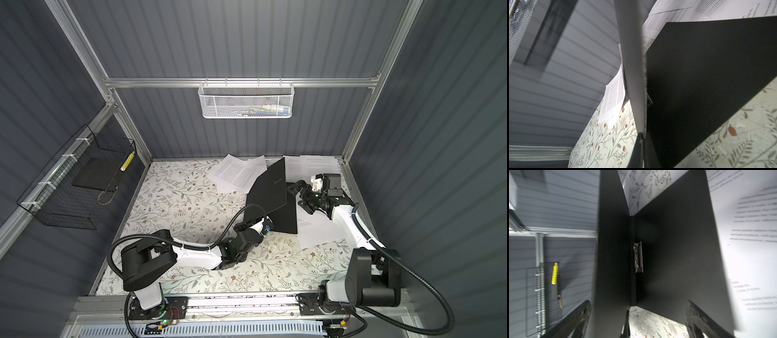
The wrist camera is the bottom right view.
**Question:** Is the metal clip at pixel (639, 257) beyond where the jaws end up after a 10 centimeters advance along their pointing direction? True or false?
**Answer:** true

